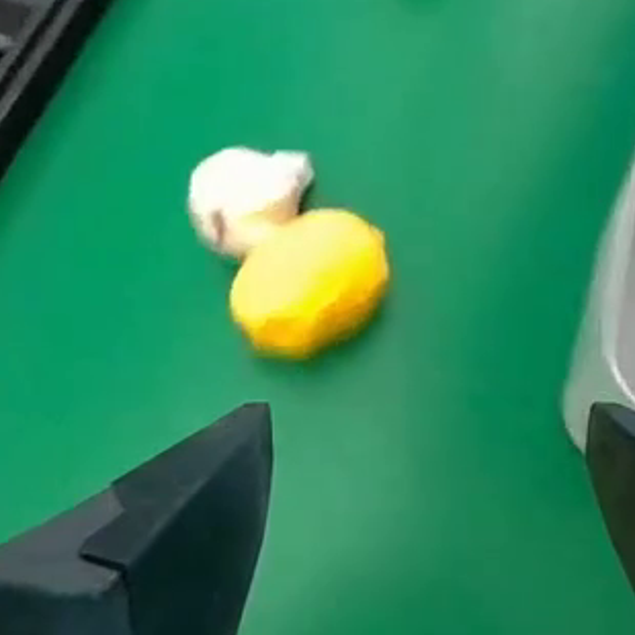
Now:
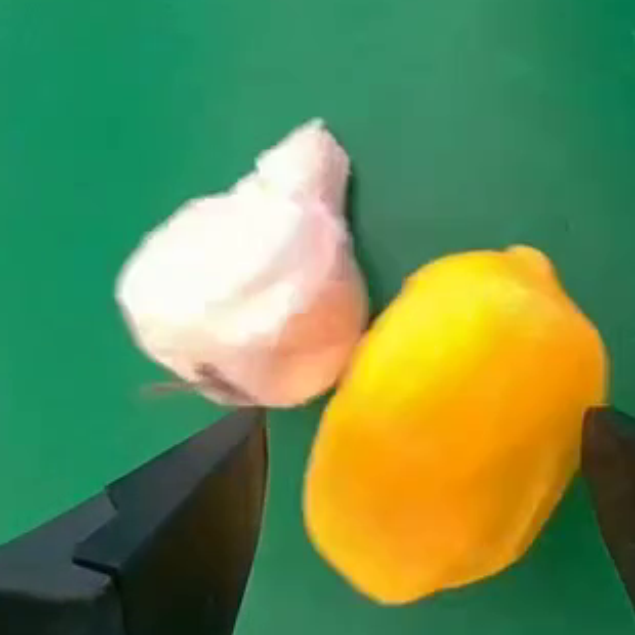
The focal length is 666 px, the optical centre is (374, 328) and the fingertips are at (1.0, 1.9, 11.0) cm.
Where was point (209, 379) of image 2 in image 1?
[216, 222]
